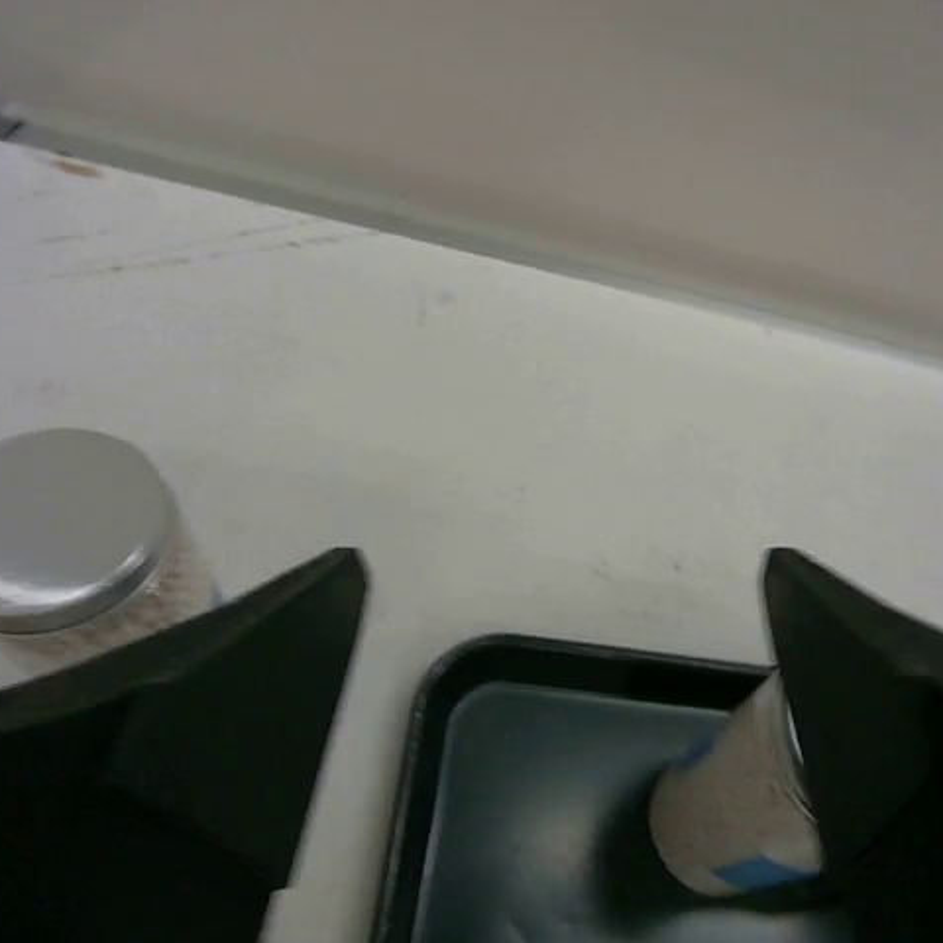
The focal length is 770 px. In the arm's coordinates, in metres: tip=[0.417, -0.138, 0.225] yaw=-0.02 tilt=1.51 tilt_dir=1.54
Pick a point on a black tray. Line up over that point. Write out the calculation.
Black tray: at (541, 741)
Where the gripper would land: (460, 813)
Gap right in the picture ≈ 0.032 m
Gap up in the picture ≈ 0.032 m
Picture right, in the arm's axes = (cos(yaw), sin(yaw)) = (cos(-0.02), sin(-0.02)) = (1.000, -0.020)
Picture up, in the arm's axes = (-sin(yaw), cos(yaw)) = (0.020, 1.000)
Move = gap right × picture right + gap up × picture up = 0.032 × (1.000, -0.020) + 0.032 × (0.020, 1.000) = (0.033, 0.031) m
New position = tip + move = (0.417, -0.138) + (0.033, 0.031) = (0.450, -0.107) m
Length of the move = √(0.033² + 0.031²) = 0.045 m
Lined up before moving (within 0.02 m)? 0.045 ≥ 0.02, so no
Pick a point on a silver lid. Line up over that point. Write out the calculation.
Silver lid: at (73, 511)
Where the gripper would land: (460, 813)
Gap right in the picture ≈ -0.121 m
Gap up in the picture ≈ 0.039 m
Picture right, in the arm's axes = (cos(yaw), sin(yaw)) = (cos(-0.02), sin(-0.02)) = (1.000, -0.020)
Picture up, in the arm's axes = (-sin(yaw), cos(yaw)) = (0.020, 1.000)
Move = gap right × picture right + gap up × picture up = -0.121 × (1.000, -0.020) + 0.039 × (0.020, 1.000) = (-0.120, 0.041) m
New position = tip + move = (0.417, -0.138) + (-0.120, 0.041) = (0.297, -0.097) m
Length of the move = √((-0.120)² + 0.041²) = 0.127 m
Lined up before moving (within 0.02 m)? 0.127 ≥ 0.02, so no
